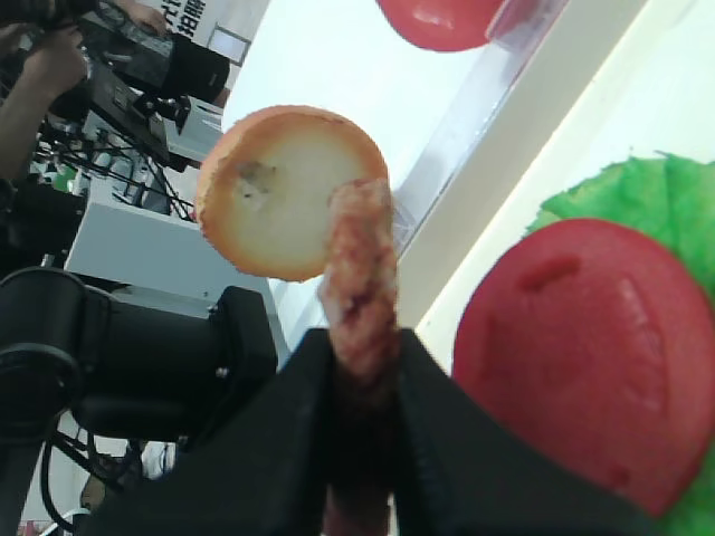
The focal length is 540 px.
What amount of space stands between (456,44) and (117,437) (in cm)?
36.0

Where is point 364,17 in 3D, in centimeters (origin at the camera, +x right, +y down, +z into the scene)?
(0.3, -16.7, 39.2)

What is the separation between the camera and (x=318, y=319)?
34.1 cm

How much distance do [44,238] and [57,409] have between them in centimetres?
55.2

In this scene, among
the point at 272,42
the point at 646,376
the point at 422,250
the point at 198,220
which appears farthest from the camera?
the point at 272,42

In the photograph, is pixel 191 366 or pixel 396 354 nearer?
pixel 396 354

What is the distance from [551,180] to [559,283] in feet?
0.226

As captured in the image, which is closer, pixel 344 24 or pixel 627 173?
pixel 627 173

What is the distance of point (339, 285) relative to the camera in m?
0.101

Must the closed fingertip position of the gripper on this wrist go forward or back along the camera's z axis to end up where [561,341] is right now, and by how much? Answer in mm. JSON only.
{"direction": "forward", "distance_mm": 30}

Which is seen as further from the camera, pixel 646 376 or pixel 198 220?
pixel 198 220

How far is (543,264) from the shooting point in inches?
6.44

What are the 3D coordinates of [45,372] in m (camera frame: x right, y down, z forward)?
(-0.194, 0.075, 0.338)

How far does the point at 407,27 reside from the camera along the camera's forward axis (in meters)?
0.228

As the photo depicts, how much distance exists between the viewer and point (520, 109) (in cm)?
21.1

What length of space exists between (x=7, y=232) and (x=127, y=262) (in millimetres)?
167

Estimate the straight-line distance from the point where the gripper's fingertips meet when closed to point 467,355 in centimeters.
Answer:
6.8

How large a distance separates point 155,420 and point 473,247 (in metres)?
0.286

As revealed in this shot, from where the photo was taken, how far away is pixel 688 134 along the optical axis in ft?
0.562

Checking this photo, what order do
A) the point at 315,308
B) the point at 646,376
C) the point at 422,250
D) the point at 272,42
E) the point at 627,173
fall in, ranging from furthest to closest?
the point at 272,42 → the point at 315,308 → the point at 422,250 → the point at 627,173 → the point at 646,376

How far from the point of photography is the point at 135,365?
0.377m

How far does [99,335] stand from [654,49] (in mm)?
353

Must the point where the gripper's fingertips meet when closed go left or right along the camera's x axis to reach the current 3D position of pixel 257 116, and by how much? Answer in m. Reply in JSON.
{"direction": "left", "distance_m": 0.046}

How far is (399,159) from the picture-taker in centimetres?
31.0

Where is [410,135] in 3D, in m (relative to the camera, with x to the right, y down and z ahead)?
(0.028, -0.065, 0.307)

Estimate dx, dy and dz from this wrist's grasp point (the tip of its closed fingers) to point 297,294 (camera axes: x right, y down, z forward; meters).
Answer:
(-0.043, 0.005, 0.252)

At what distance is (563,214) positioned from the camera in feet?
0.564
